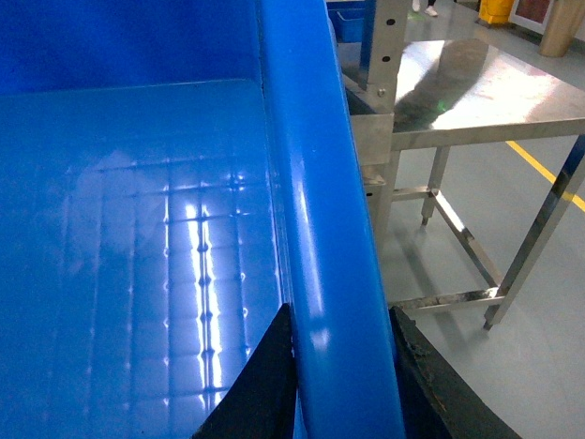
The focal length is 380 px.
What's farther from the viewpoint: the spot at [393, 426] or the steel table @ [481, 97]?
The steel table @ [481, 97]
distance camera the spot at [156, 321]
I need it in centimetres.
22.0 cm
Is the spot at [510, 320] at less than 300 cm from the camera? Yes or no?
Yes
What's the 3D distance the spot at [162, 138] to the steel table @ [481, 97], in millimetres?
849 mm
